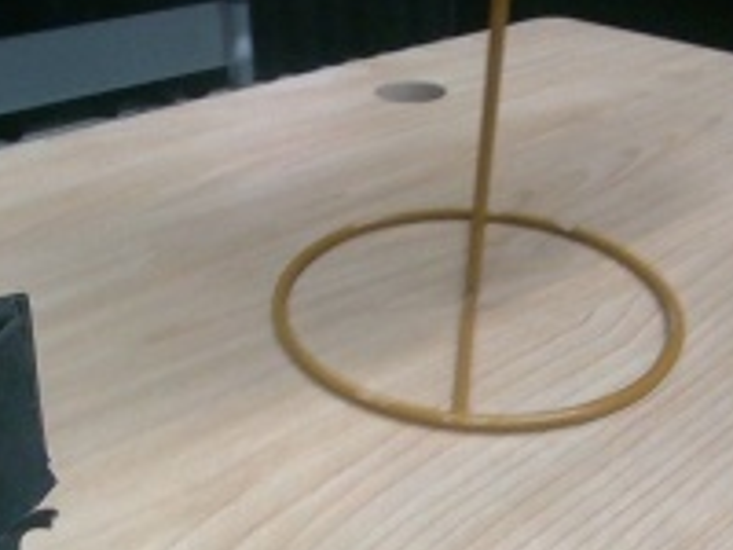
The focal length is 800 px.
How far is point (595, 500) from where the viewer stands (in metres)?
0.23

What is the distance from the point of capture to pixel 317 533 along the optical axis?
8.75 inches

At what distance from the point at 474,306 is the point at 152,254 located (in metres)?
0.15

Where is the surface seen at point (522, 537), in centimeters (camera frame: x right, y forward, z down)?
(4.3, 22.2, 7.3)

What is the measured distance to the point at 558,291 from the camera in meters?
0.34

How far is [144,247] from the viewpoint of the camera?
373 millimetres

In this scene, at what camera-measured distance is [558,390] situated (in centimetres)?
27.6

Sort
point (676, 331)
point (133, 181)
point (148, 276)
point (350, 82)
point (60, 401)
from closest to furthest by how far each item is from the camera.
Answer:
point (60, 401), point (676, 331), point (148, 276), point (133, 181), point (350, 82)

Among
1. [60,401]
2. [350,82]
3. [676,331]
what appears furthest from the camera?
[350,82]

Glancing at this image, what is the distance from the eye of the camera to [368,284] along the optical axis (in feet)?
1.12

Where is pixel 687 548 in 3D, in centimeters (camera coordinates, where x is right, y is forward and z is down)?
(8.7, 21.8, 7.5)

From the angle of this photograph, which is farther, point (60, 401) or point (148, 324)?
point (148, 324)

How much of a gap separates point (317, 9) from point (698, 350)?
238.6 cm

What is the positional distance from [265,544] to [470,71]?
0.47 meters

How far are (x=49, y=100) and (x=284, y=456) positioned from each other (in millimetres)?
1686

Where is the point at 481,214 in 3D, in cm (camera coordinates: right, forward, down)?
(4.3, 30.7, -2.3)

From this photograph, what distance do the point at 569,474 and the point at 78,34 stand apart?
5.575ft

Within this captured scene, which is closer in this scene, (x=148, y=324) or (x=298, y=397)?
(x=298, y=397)

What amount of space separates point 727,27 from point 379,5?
1.35 m

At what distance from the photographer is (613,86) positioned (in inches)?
22.70

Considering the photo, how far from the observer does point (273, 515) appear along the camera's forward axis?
0.749 ft

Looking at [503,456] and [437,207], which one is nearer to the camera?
[503,456]

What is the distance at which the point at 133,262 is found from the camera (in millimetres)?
359
